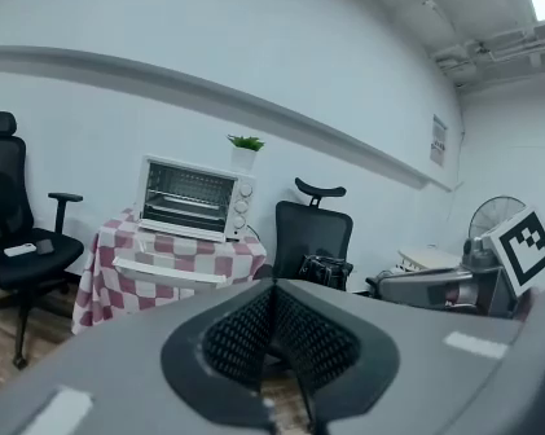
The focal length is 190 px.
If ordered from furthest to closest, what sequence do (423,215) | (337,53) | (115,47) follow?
1. (423,215)
2. (337,53)
3. (115,47)

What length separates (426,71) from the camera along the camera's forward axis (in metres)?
1.565

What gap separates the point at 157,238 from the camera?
61.1cm

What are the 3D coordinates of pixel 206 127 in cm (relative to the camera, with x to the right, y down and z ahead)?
(-41.4, -55.3, 109.4)

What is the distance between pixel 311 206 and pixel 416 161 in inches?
53.60

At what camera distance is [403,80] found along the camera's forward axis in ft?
4.706

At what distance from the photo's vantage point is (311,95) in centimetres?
113.4

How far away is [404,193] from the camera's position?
1.913m

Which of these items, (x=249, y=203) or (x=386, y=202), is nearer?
(x=249, y=203)

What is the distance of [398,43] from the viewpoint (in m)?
1.329

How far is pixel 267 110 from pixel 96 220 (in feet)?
4.398

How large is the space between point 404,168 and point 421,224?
0.889 metres

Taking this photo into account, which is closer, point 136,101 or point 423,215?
point 136,101

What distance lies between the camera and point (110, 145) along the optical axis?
914 millimetres

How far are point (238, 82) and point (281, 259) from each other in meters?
1.066

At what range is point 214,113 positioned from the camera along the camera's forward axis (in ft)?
3.567

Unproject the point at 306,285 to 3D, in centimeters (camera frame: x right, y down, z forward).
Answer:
(1.9, 3.8, 10.7)
